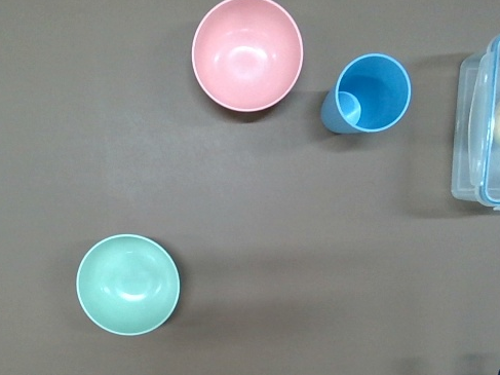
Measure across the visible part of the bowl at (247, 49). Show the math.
True size ≈ 13.5 cm
Edge pixels: (192, 53), (302, 53)
Size in pixels = 302 − 192 = 110 px
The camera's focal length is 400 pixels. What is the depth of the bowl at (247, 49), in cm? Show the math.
Depth = focal length × true size ÷ size in pixels = 400 × 13.5 ÷ 110 = 49.1 cm
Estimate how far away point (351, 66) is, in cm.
43.6
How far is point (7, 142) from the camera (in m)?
0.55
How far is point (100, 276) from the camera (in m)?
0.55
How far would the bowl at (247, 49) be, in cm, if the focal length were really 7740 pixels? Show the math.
Depth = focal length × true size ÷ size in pixels = 7740 × 13.5 ÷ 110 = 949.9 cm
